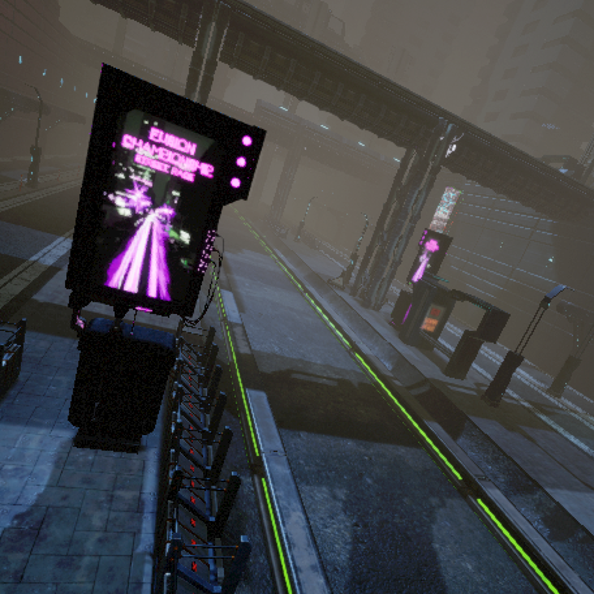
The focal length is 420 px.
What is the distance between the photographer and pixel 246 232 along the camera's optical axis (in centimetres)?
5233

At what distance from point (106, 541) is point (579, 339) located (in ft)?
96.1

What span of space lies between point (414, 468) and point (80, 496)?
967 cm

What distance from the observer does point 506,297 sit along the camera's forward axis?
33.9 metres

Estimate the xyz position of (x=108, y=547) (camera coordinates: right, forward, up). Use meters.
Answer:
(-2.67, 5.69, -3.58)

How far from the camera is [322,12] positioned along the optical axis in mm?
63143

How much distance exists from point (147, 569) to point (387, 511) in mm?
6543

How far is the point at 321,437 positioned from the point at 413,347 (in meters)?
11.5

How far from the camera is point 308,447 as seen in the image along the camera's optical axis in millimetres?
11709

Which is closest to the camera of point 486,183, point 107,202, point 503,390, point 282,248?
point 107,202

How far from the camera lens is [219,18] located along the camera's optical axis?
21.2 m

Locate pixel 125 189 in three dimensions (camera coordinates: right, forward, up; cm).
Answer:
(-253, 653, 156)

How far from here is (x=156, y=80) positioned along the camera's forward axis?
2033 inches

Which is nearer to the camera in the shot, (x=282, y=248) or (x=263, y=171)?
(x=282, y=248)

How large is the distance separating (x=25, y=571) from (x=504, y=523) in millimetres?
10998

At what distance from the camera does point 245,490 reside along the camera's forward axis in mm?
9025

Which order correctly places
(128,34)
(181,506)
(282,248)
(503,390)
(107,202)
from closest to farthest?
1. (181,506)
2. (107,202)
3. (503,390)
4. (282,248)
5. (128,34)

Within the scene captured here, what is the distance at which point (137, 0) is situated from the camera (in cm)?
2025

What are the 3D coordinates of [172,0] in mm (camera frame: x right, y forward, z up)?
(-5467, 20345, 13028)

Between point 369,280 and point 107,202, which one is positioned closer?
point 107,202

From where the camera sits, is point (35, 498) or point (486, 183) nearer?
point (35, 498)

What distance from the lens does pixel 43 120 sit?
41.5 m

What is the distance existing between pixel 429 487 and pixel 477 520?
1510 mm
